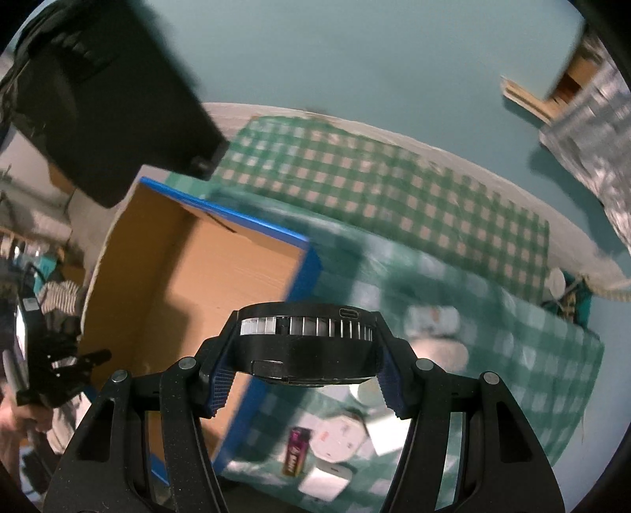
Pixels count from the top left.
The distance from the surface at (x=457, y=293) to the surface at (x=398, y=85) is 0.49 metres.
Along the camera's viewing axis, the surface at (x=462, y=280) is 0.24 metres out.
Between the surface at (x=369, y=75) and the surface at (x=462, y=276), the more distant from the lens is the surface at (x=369, y=75).
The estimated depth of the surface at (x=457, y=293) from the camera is 0.24 metres.
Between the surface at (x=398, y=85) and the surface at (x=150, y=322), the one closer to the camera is the surface at (x=150, y=322).
